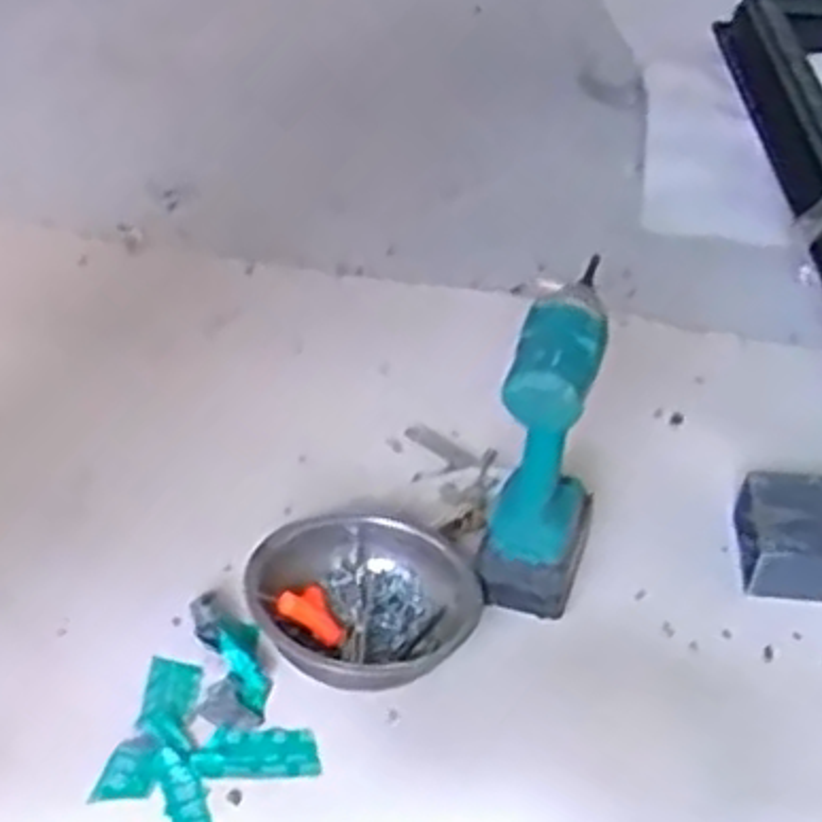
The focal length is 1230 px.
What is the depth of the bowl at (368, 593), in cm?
98.1
